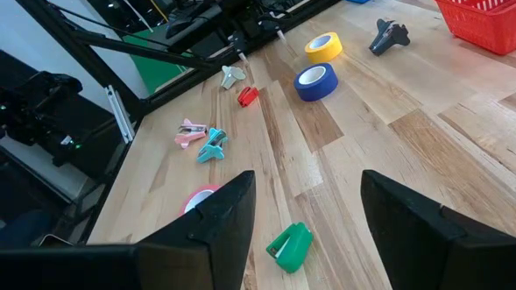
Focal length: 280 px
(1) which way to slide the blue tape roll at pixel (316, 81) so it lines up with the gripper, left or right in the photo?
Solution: left
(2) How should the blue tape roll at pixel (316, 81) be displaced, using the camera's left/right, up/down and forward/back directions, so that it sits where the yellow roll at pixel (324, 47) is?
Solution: right 0.9 in, up 2.7 in, forward 2.9 in
